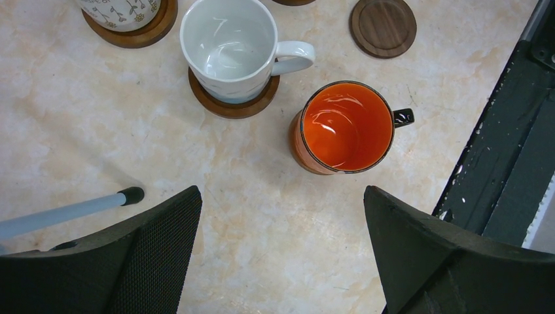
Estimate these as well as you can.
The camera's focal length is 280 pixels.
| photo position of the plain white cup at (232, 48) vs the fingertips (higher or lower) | higher |
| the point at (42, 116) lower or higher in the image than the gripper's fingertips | higher |
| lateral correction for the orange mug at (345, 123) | right |
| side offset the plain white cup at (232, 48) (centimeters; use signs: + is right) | -6 |
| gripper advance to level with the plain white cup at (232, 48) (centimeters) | 24 |
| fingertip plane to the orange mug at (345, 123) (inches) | 7 |
